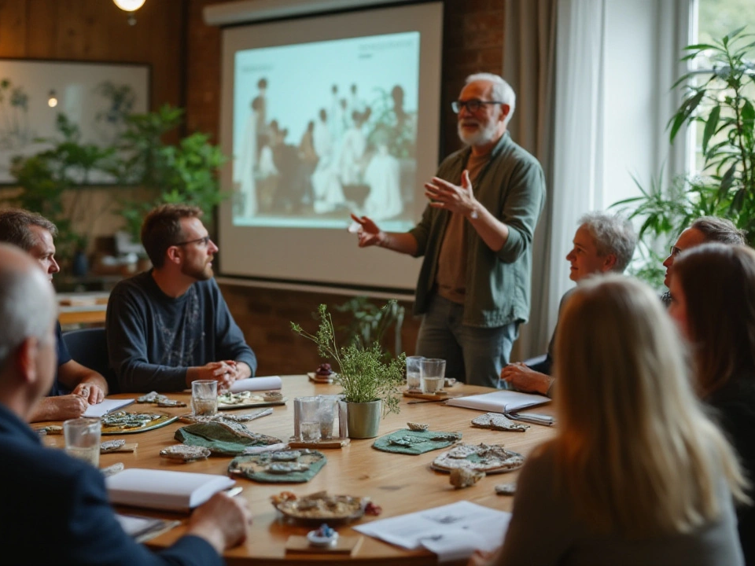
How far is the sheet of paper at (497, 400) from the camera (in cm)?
258.4
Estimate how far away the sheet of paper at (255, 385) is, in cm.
274.2
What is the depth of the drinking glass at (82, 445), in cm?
182.2
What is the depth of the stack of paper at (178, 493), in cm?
167.3
